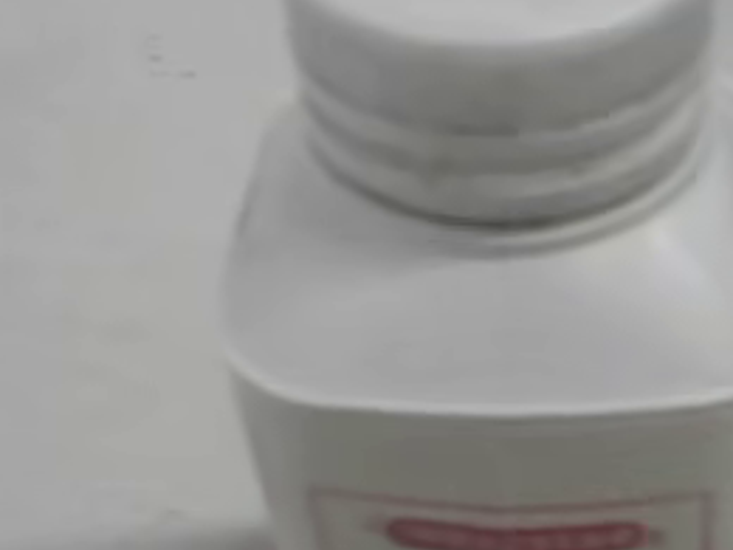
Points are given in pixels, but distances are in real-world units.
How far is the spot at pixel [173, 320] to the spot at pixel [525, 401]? ~16 cm.
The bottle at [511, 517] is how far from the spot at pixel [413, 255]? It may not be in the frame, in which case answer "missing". ~3 cm.
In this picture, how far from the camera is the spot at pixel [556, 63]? ~11 cm.
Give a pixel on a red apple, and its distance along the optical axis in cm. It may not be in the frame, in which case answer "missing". missing
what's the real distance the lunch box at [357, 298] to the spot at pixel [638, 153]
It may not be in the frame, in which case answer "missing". missing
